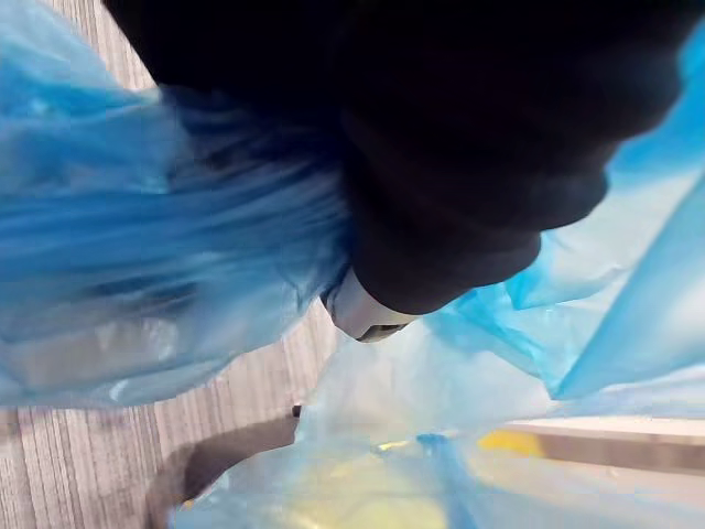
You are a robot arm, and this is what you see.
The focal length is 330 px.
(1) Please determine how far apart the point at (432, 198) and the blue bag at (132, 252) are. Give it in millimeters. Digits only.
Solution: 86
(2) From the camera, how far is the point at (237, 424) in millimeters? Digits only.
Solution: 677
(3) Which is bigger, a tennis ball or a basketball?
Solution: A basketball.
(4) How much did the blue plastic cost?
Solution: Can't tell from the photo.
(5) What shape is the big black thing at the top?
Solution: It is a thick, rounded form with a bumpy, ridged edge that narrows toward its lower end.
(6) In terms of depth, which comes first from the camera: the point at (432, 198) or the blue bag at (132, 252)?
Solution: point at (432, 198)
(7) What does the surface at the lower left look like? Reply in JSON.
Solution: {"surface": "streaky, wood-grain look", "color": "greyish beige"}
